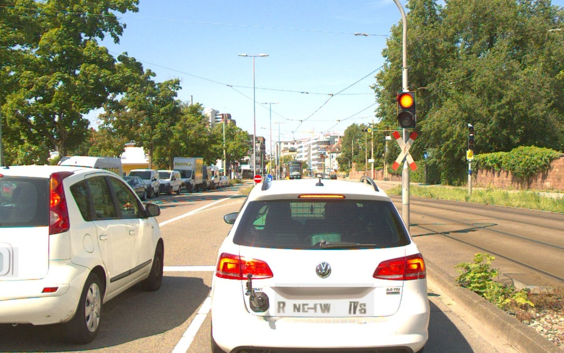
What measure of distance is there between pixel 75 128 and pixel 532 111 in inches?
1332

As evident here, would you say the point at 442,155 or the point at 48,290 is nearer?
the point at 48,290

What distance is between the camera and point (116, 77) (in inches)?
1357

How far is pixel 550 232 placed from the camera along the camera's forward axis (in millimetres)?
13633

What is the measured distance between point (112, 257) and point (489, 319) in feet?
12.7

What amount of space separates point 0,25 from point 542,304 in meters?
25.5

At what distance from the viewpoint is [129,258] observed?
6791mm

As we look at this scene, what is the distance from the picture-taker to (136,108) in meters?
54.1

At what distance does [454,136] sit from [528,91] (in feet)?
21.4

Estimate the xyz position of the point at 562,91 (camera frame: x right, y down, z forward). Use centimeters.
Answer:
(2560, -741, 5667)

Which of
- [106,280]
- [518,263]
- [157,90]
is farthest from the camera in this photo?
[157,90]

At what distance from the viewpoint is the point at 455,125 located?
51.2 meters

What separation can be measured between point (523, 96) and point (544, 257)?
4243 centimetres

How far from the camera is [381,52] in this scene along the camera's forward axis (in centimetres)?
6020

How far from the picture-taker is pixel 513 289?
7767 mm

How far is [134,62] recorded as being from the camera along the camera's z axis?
1501 inches

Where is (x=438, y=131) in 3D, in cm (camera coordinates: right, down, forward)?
(1316, -356, 5258)

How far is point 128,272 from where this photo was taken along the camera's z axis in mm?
6781

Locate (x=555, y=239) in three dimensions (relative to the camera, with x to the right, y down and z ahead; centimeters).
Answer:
(546, 119, 1242)

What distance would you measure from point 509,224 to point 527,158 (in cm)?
2365

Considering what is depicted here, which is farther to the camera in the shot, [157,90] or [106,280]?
[157,90]

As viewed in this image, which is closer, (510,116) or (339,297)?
(339,297)

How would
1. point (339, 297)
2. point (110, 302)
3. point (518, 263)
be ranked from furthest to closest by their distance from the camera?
point (518, 263) → point (110, 302) → point (339, 297)
